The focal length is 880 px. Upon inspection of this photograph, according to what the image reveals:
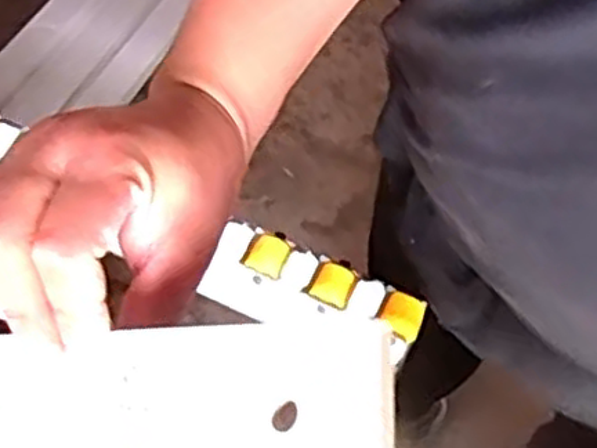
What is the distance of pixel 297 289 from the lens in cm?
60.6

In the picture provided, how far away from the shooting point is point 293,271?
60.6cm

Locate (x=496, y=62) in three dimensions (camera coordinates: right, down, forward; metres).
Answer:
(0.069, -0.056, 0.304)

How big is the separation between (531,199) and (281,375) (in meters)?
0.116

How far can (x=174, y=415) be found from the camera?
0.310 meters

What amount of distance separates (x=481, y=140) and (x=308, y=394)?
11.8cm

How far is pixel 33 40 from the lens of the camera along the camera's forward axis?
1.299 metres

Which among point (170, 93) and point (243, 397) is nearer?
point (243, 397)

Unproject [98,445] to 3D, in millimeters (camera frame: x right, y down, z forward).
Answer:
(-71, 78, 319)

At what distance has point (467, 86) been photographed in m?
0.326

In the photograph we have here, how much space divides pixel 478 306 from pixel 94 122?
314 millimetres

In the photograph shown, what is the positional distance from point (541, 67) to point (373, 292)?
1.050ft

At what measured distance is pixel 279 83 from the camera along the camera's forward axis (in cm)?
40.0

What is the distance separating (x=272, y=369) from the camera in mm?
302

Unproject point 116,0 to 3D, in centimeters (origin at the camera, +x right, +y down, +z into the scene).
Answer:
(-27.9, -34.3, 132.6)

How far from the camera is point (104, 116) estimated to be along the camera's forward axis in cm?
34.7

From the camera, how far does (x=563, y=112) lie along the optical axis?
11.48 inches

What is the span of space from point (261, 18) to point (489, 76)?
124mm

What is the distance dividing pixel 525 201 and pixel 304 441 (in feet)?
0.408

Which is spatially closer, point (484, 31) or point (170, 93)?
point (484, 31)
